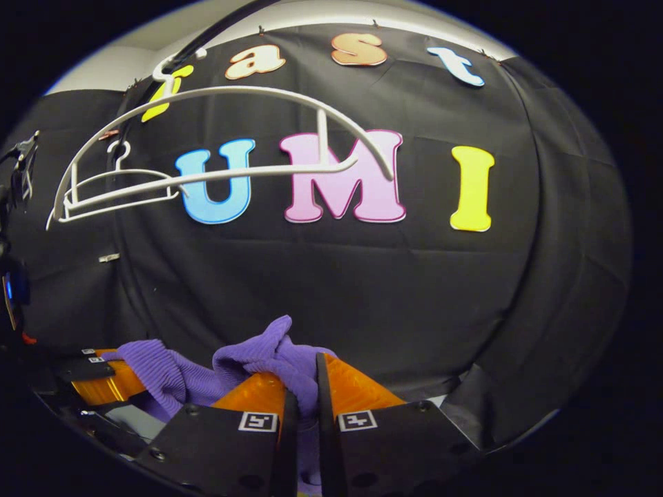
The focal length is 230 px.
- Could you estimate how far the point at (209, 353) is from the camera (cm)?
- about 83.6 centimeters
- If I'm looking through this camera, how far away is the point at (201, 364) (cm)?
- about 81.4 centimeters
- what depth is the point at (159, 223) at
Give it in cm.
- about 65.6 centimeters
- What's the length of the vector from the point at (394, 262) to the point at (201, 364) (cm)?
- about 104.6 centimeters
